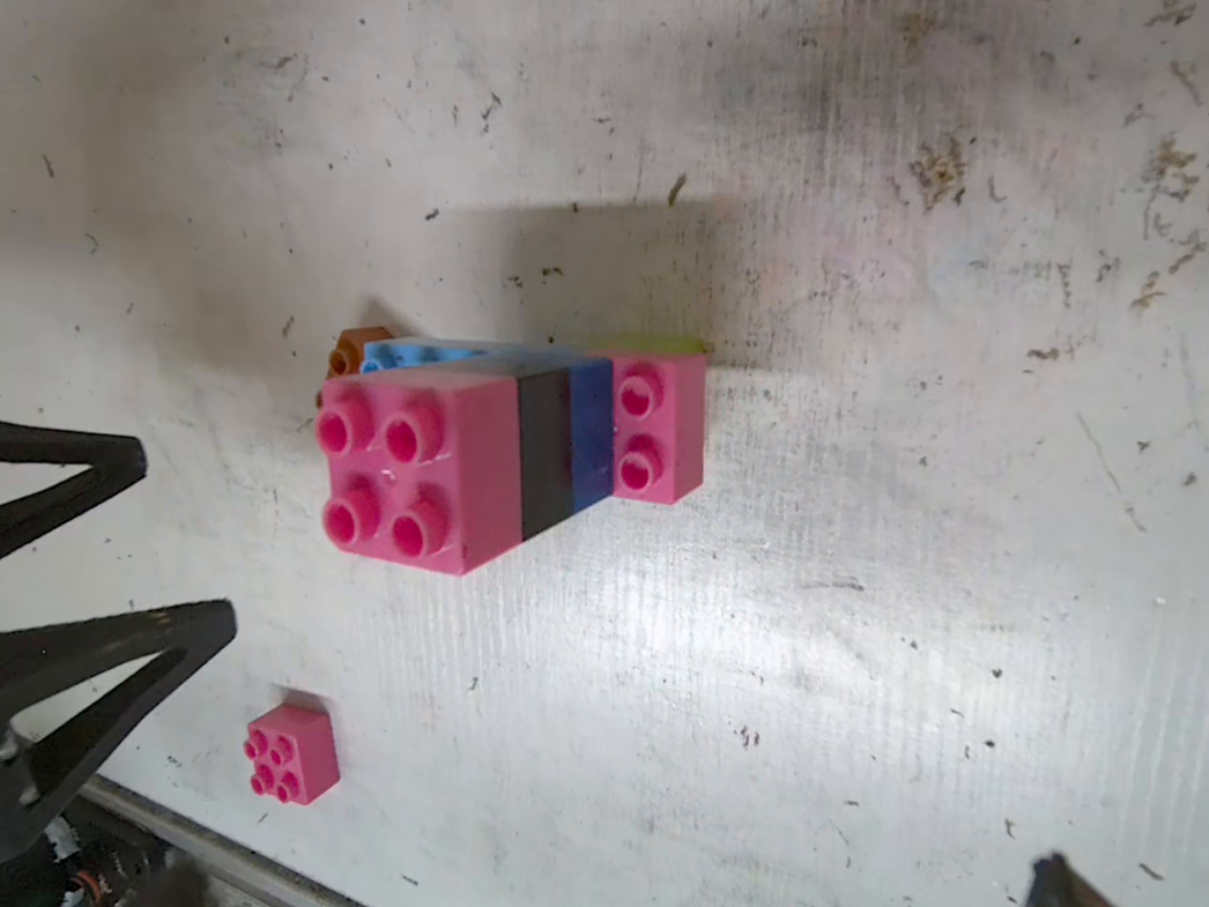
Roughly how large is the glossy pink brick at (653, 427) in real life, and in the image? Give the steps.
True size ≈ 3.2 cm
Opposite edges: (652, 500), (654, 356)
Size in the image = √((654 - 652)² + (500 - 356)²) = 144 px
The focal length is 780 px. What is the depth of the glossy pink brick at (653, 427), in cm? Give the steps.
Distance from the camera = focal length · true size / size in the image = 780 · 3.2 / 144 = 17.3 cm
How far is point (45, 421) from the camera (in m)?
0.380
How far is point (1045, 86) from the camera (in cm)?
18.0
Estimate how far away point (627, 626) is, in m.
0.261
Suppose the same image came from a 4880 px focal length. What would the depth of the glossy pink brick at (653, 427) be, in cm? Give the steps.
Distance from the camera = focal length · true size / size in the image = 4880 · 3.2 / 144 = 108.4 cm
